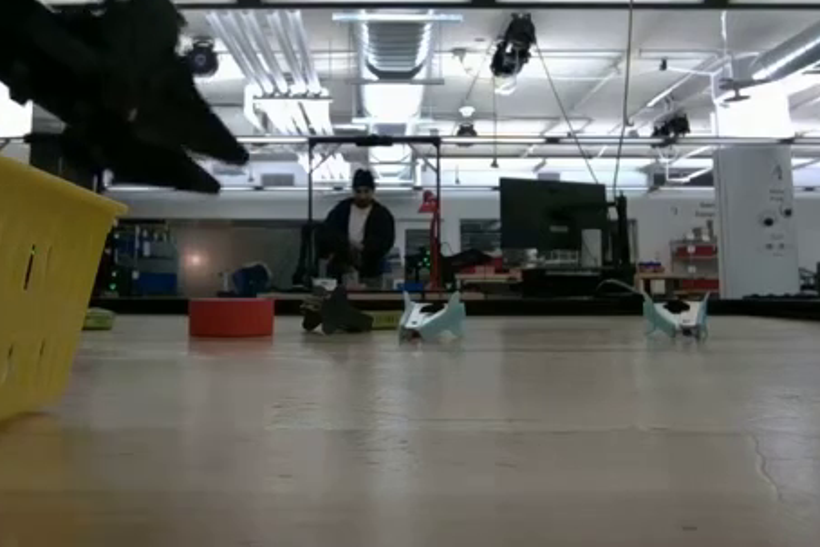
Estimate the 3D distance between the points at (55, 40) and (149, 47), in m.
0.085
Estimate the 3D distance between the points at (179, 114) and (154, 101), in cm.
1.6
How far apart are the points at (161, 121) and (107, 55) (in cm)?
5.3
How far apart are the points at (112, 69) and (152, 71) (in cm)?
3.4
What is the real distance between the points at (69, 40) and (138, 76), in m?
0.067
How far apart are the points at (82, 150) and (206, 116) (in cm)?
12.3
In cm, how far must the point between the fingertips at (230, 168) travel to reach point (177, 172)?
4.8
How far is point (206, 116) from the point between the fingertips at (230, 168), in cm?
5.8
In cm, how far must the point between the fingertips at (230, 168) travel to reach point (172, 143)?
6.0
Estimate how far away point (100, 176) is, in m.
0.451
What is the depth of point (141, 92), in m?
0.334
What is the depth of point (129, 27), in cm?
31.6
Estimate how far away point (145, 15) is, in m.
0.322
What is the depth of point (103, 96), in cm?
32.8
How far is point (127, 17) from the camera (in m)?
0.317
